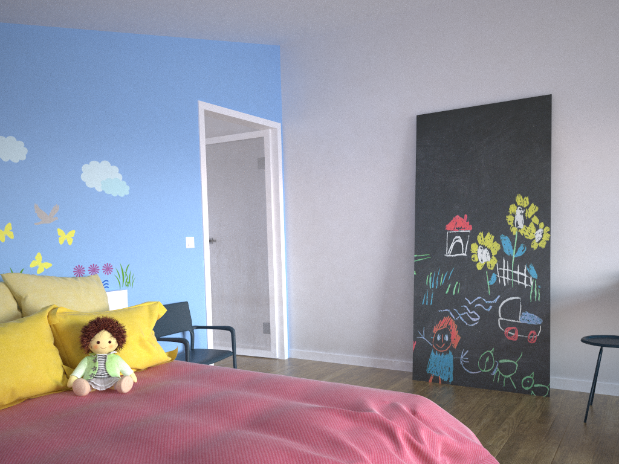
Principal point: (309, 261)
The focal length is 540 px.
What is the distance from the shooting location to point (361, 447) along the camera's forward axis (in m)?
1.70

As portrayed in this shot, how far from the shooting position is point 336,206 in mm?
4575

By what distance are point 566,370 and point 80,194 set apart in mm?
3349

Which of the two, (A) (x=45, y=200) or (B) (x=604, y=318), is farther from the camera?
(B) (x=604, y=318)

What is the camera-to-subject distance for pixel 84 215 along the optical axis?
3157 mm

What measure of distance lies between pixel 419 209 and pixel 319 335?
1457 millimetres

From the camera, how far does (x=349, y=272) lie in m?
4.54

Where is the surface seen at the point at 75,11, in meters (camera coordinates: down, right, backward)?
(-1.29, -1.20, -2.76)

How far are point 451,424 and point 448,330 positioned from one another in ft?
6.21

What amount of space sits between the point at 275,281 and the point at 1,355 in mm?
2901

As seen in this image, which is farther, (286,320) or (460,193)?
(286,320)

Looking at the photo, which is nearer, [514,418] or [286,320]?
[514,418]

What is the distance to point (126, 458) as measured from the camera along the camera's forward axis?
157 centimetres

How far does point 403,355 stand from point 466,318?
693 millimetres

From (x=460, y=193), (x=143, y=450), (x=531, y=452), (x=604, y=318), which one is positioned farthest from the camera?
(x=460, y=193)

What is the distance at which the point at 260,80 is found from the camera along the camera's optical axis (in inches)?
180

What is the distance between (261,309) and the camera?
16.2ft

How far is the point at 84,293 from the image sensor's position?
2.78 meters

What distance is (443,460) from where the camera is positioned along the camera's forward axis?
192 centimetres

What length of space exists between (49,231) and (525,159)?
3.05 metres

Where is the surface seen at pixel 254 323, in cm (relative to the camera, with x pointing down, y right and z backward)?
(58, -51, -498)

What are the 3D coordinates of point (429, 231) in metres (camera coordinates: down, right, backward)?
(-0.22, 0.90, -4.02)

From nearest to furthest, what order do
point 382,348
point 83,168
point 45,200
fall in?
point 45,200 < point 83,168 < point 382,348
